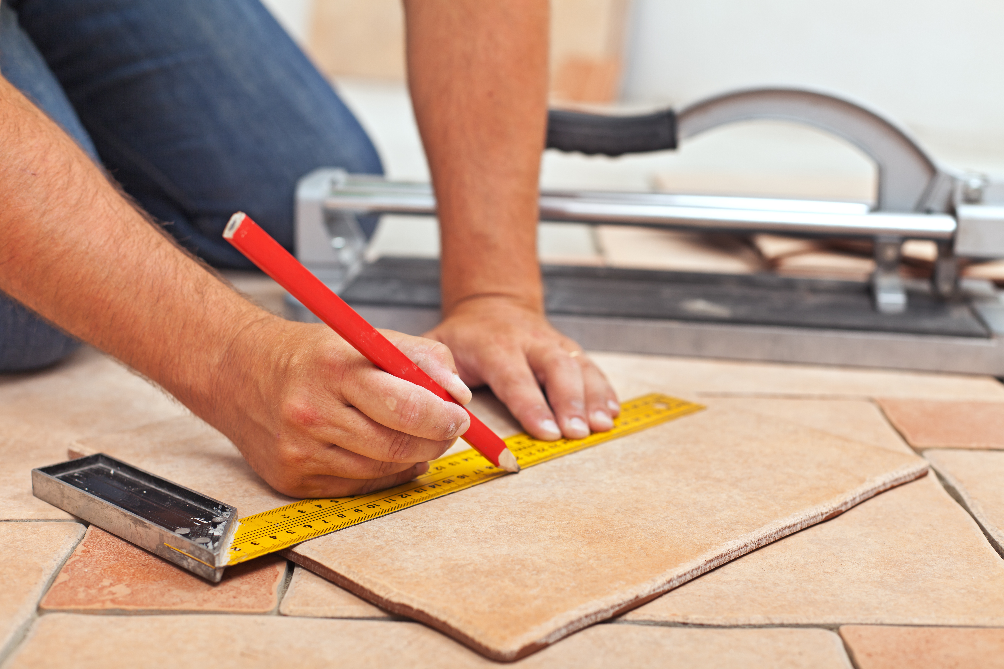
* **the black rubber grip span across:** 3.1 centimetres
* **the red carpenter pencil span across:** 1.3 centimetres
* **the chrome metal bar at [675, 210] span across:** 2.4 centimetres
* **the large tile being measured at [599, 527] vs the red carpenter pencil bigger:** the large tile being measured
* **the large tile being measured at [599, 527] or the chrome metal bar at [675, 210] in front:** the large tile being measured
